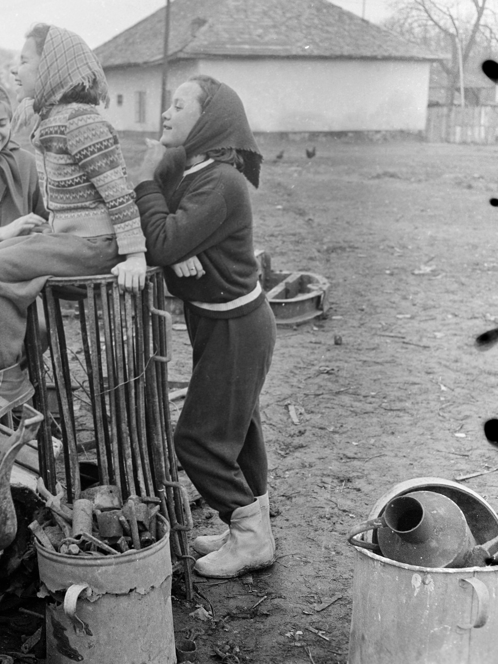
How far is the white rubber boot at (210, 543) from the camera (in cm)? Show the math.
Edges: (191, 545), (228, 536)
True size ≈ 18.2 cm
Size in pixels = √((228 − 191)² + (545 − 536)²) = 38 px
Focal length ≈ 770 px
Distance = focal length × true size ÷ size in pixels = 770 × 18.2 ÷ 38 = 368.8 cm
